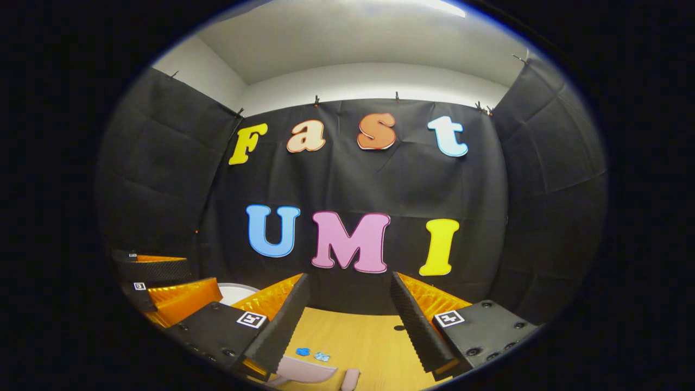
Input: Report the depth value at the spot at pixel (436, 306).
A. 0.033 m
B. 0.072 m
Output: B
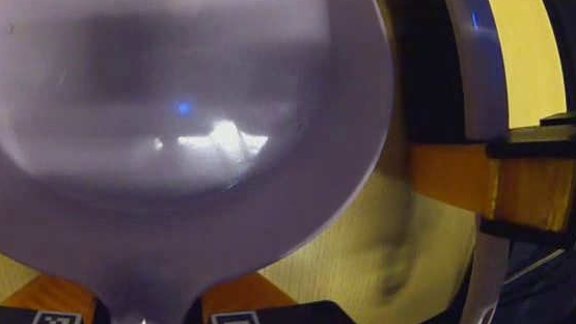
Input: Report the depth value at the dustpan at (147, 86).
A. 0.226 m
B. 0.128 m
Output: B
